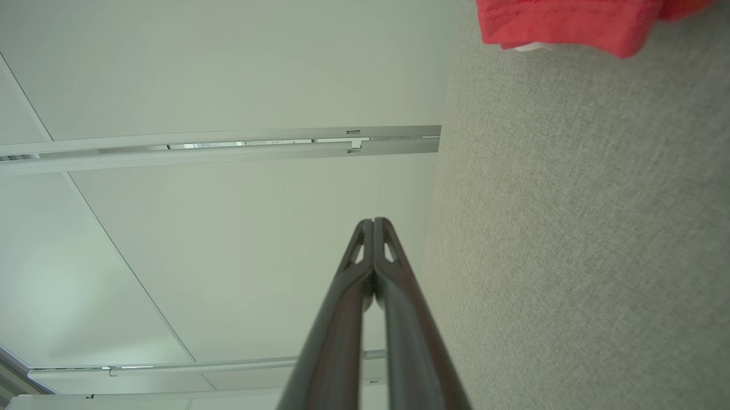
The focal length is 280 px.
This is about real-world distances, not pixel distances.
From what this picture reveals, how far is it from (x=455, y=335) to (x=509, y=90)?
28.7cm

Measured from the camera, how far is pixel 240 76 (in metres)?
0.60

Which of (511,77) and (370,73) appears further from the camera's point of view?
(370,73)

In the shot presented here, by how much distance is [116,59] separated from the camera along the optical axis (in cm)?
57.1

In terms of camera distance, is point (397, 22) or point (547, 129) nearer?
point (547, 129)

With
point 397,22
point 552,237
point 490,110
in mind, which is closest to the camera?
point 552,237

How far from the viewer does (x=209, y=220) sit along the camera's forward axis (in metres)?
0.78

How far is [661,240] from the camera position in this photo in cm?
11.4

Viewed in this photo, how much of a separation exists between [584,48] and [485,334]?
0.25 m

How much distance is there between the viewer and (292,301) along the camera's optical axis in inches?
37.26

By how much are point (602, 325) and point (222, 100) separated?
71.7cm

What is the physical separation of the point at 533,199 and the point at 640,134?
0.08 meters

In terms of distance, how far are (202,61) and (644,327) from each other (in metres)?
0.75

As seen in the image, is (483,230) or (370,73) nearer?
(483,230)

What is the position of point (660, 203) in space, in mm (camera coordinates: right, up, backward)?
(127, 0, -114)

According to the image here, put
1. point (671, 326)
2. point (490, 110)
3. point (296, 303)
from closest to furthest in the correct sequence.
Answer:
point (671, 326) → point (490, 110) → point (296, 303)

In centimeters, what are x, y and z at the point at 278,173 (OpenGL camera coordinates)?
(-21.6, 7.6, -72.1)

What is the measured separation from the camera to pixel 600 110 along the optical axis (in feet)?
0.46

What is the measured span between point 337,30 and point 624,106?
55.8 centimetres

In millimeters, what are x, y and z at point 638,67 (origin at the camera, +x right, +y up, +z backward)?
(124, 61, -119)

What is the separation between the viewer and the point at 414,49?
593 mm

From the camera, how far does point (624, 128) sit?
0.420ft

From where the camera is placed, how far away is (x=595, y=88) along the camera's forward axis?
143mm
